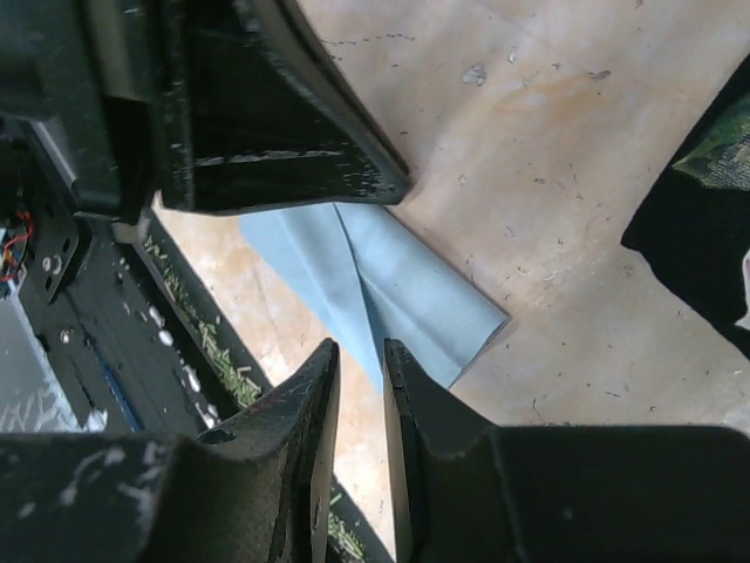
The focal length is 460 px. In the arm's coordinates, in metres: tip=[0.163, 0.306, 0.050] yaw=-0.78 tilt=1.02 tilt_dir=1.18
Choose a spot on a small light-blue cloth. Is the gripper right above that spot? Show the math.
Small light-blue cloth: pixel (376, 286)
Spot straight below the gripper: (415, 339)
Error right in the image ≈ -0.018 m
Error up in the image ≈ 0.021 m
Image right, in the arm's axes = (cos(yaw), sin(yaw)) = (cos(-0.78), sin(-0.78)) = (0.711, -0.703)
Image up, in the arm's axes = (-sin(yaw), cos(yaw)) = (0.703, 0.711)
Move = error right × image right + error up × image up = -0.018 × (0.711, -0.703) + 0.021 × (0.703, 0.711) = (0.002, 0.028) m
Target = tip + move = (0.163, 0.306) + (0.002, 0.028) = (0.165, 0.334) m
Length of the move = √(0.002² + 0.028²) = 0.028 m
Lined up (within 0.02 m)? 0.028 ≥ 0.02, so no
